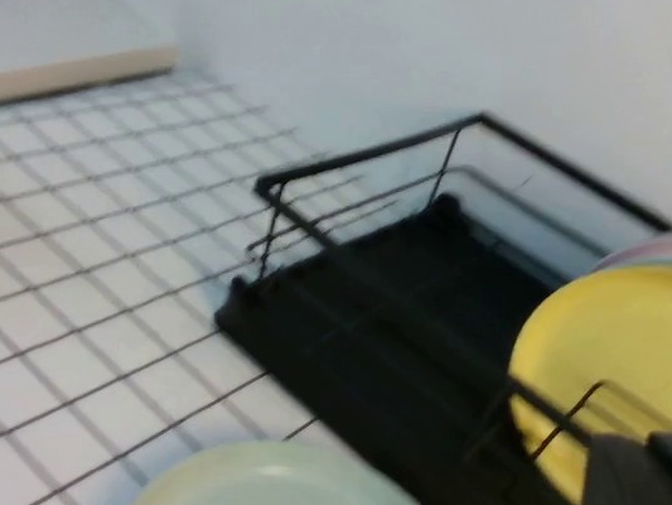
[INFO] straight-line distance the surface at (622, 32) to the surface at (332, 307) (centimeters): 29
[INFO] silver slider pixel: Not in frame.
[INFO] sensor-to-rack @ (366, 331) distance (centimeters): 56
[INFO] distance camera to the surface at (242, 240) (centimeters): 63
